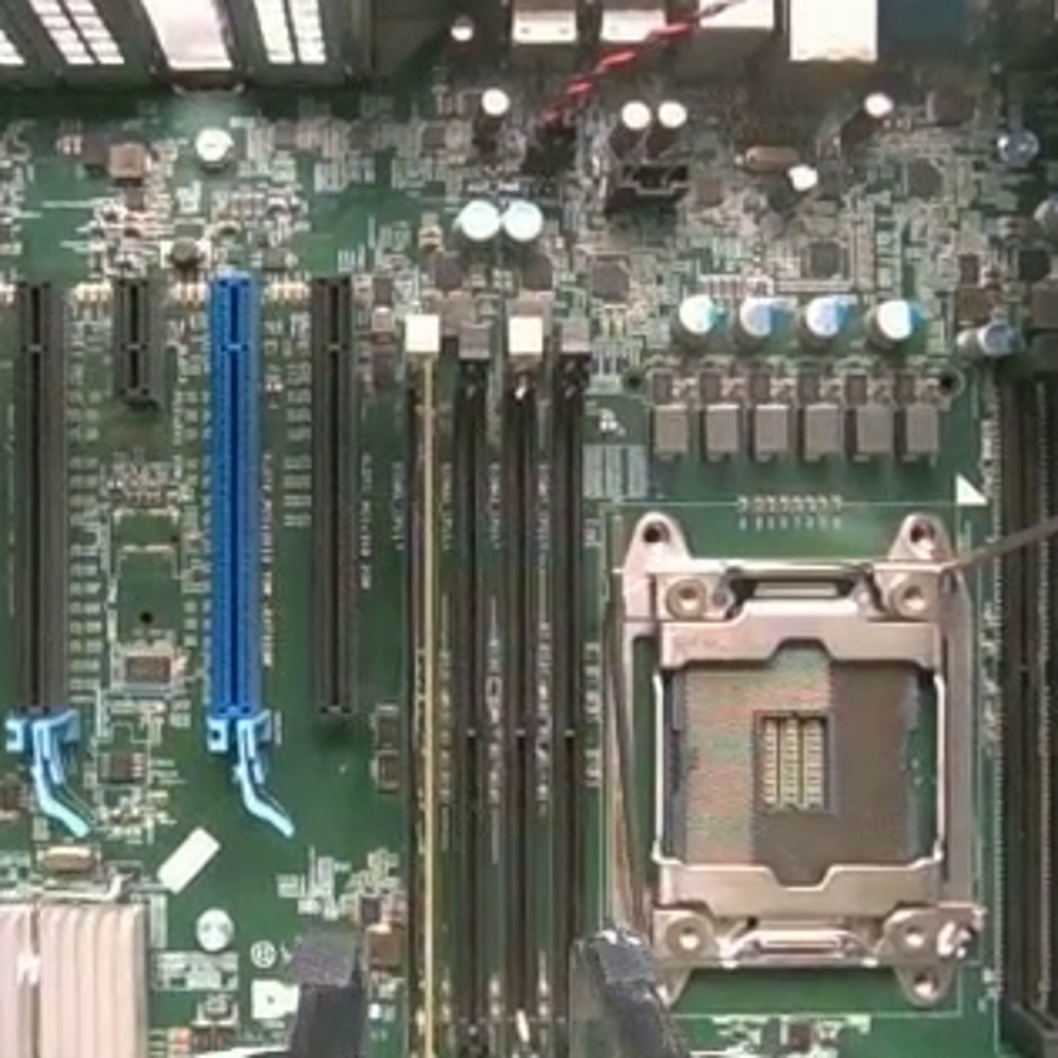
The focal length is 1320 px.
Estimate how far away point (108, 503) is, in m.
0.278
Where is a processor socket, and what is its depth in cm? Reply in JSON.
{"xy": [811, 681], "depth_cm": 27.4}
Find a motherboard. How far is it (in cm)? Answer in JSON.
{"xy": [446, 500], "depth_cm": 27.5}
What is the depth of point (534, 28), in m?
0.264
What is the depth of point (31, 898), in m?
0.276
